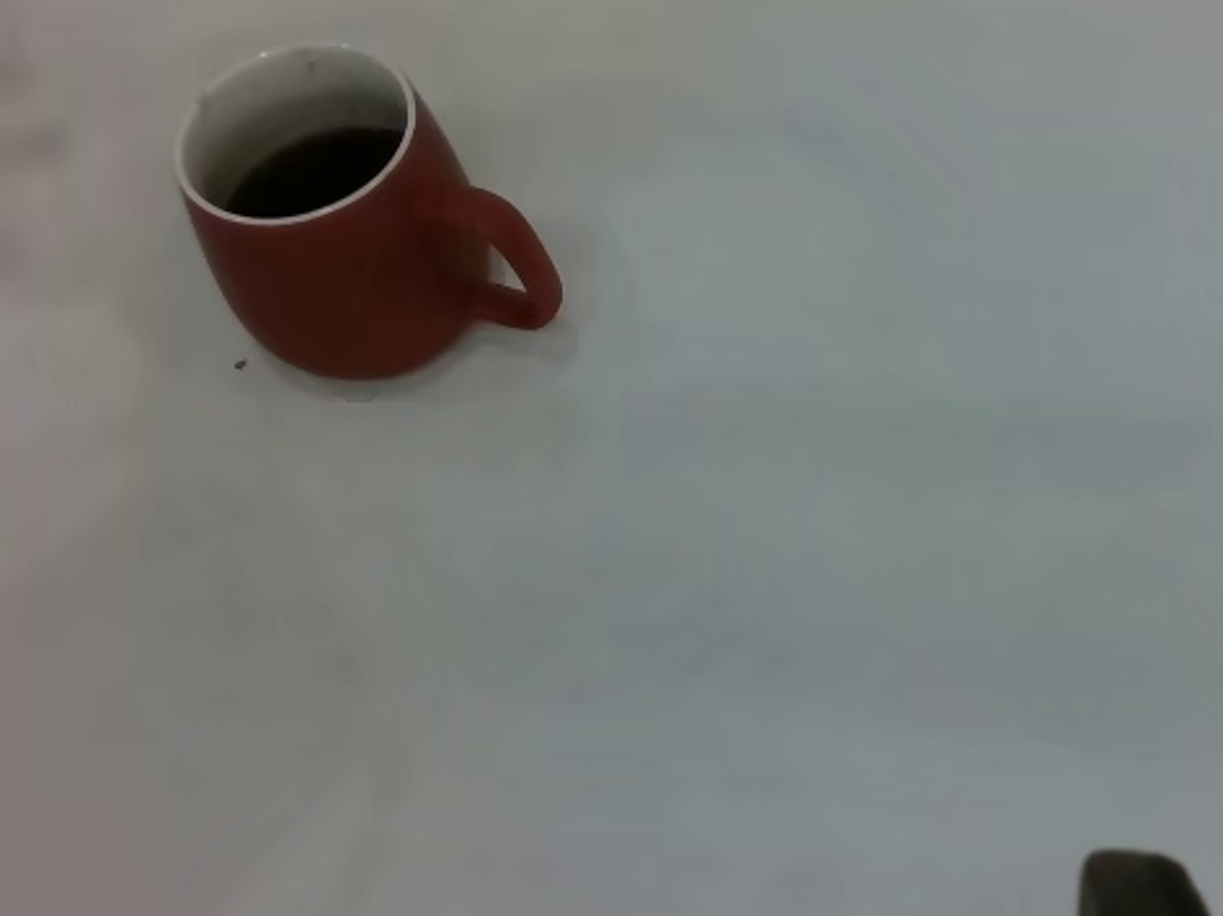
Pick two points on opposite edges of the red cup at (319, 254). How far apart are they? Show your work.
Physical size ≈ 10.1 cm
Edges: (240, 323), (450, 144)
Size in the image = √((450 − 240)² + (323 − 144)²) = 276 px
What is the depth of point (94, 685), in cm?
52.8
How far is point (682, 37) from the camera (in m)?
0.66
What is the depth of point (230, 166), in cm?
54.9
